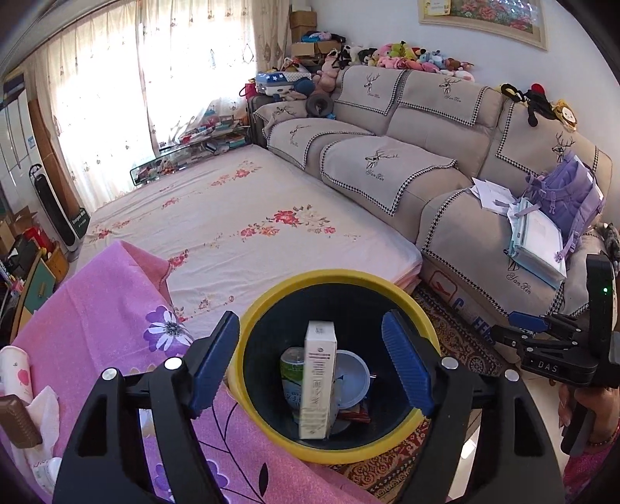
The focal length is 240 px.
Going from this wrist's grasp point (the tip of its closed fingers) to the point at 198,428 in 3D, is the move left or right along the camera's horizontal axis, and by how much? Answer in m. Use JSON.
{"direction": "left", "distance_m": 0.087}

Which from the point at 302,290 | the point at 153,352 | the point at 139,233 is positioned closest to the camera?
the point at 153,352

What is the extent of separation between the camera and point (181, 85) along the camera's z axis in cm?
173.0

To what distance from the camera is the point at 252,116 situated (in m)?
1.985

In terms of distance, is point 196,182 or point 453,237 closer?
point 453,237

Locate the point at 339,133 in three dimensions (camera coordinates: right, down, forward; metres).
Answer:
(0.207, -0.791, 1.399)

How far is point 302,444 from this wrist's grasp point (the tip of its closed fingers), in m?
0.161

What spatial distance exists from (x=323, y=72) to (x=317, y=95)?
353 millimetres

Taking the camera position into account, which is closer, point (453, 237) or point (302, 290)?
point (302, 290)

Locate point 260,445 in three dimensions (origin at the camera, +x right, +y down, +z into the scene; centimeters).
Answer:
(-3.5, 14.2, 13.4)

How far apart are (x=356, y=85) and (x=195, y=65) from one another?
1.639 m

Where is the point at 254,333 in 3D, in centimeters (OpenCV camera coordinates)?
(-6.4, 9.3, 27.0)

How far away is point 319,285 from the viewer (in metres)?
0.313

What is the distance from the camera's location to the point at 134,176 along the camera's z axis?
1.777m

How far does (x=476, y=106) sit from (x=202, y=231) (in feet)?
5.588

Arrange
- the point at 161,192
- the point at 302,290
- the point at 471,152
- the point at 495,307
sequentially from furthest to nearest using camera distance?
the point at 161,192 → the point at 471,152 → the point at 495,307 → the point at 302,290

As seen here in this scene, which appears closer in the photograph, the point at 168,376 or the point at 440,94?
the point at 168,376

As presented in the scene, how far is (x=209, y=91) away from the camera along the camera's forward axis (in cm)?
193.6

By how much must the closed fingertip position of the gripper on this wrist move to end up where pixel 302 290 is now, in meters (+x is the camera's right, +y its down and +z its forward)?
(-0.006, 0.011, 0.178)

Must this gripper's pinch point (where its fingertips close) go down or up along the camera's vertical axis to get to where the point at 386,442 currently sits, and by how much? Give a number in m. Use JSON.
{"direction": "down", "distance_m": 0.137}

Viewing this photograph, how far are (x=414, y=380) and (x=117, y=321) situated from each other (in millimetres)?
293

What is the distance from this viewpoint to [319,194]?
1376 mm

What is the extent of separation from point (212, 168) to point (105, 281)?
1.830 metres

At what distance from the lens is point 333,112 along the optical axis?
1.815 metres

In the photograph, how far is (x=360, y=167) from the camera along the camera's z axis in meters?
1.105

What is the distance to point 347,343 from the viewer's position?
356 mm

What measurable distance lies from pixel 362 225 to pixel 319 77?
1.682 m
